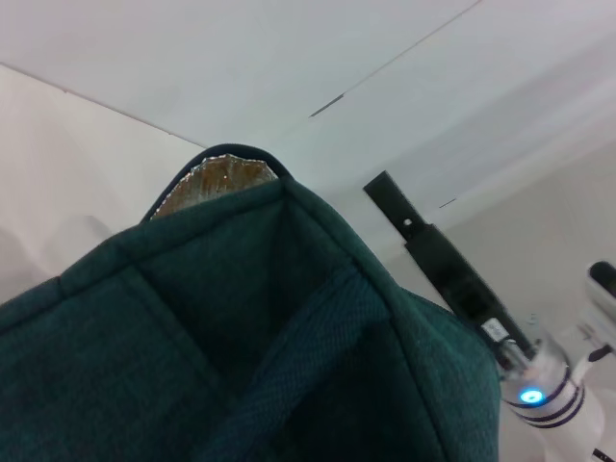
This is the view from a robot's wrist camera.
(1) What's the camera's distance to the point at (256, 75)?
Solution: 52.7 centimetres
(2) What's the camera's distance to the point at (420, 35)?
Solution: 57.2 centimetres
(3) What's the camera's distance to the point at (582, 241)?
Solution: 141.5 centimetres
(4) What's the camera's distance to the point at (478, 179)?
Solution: 117.3 centimetres
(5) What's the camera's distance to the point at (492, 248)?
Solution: 146.2 centimetres
